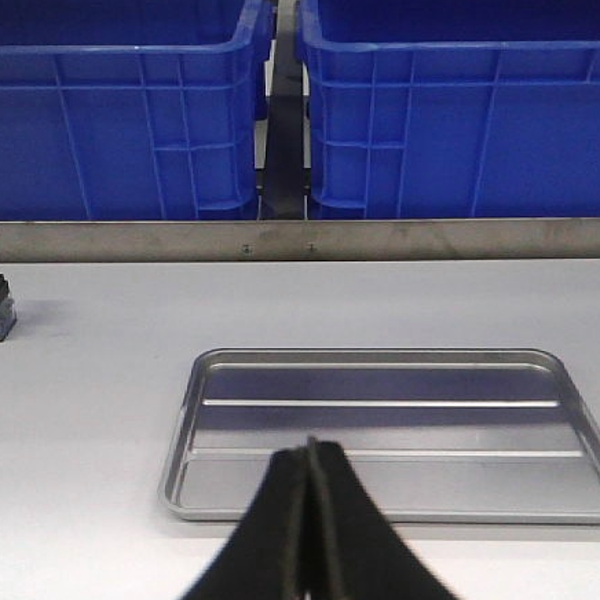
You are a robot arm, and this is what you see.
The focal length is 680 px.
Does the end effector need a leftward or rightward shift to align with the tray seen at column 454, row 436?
right

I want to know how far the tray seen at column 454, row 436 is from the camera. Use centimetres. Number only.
38.8

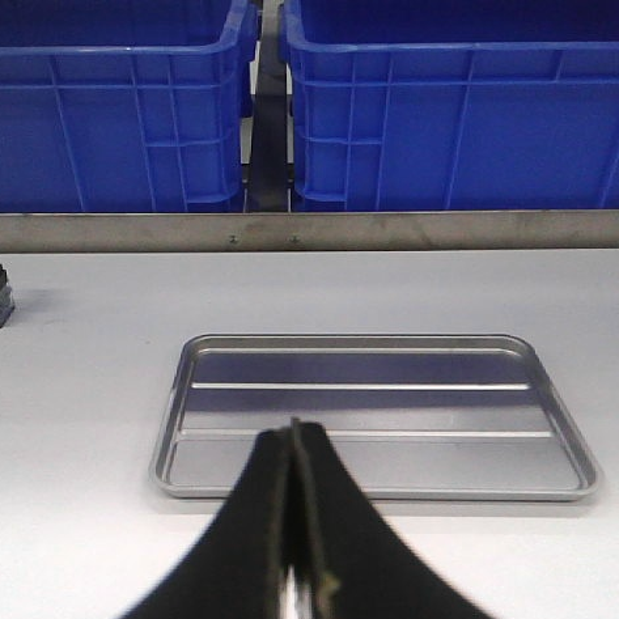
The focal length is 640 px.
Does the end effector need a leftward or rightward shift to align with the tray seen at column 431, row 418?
right

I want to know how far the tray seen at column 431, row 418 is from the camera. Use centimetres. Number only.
38.9

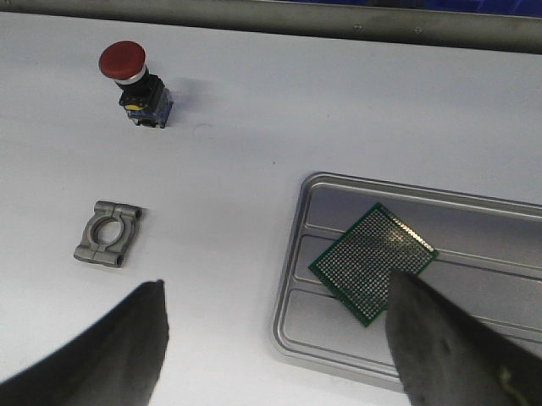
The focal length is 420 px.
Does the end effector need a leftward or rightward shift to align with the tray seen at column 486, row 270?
right

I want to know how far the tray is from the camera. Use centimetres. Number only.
30.8

